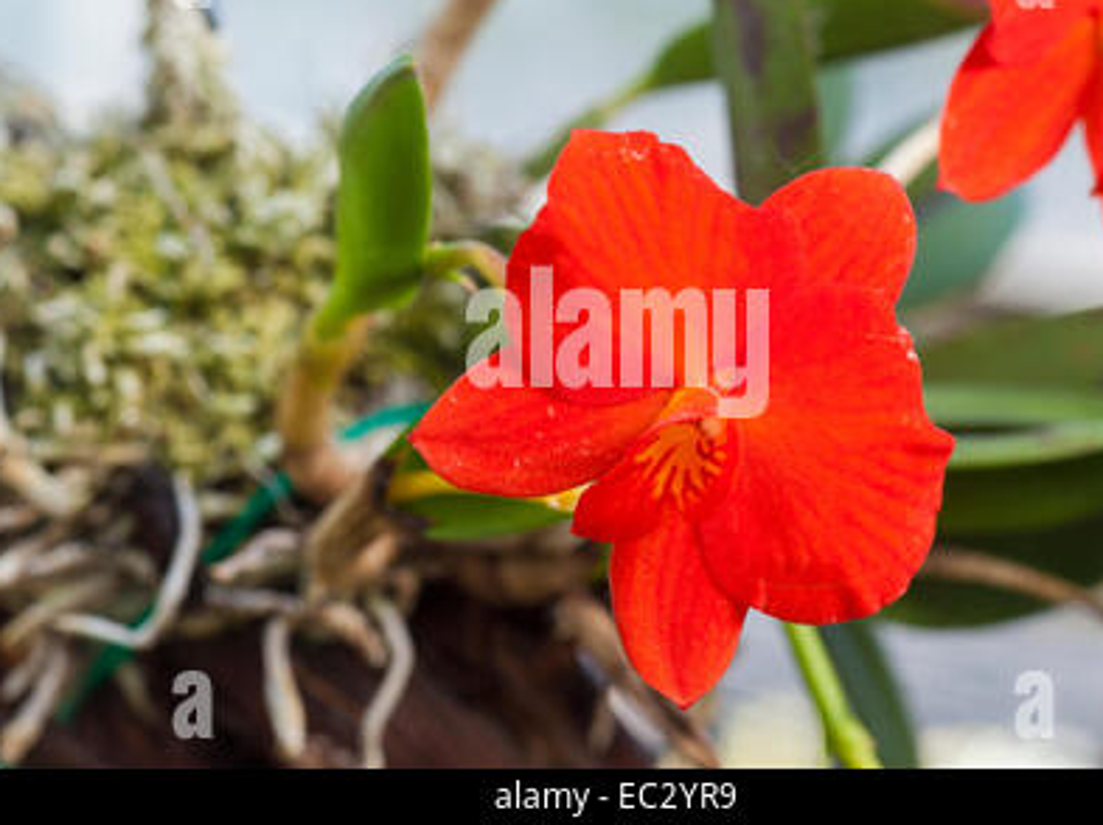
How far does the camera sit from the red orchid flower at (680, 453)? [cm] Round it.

17

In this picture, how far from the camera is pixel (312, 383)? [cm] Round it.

23

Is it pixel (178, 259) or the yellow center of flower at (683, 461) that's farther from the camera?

pixel (178, 259)

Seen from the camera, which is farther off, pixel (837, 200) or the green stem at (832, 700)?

green stem at (832, 700)

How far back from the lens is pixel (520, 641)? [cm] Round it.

28

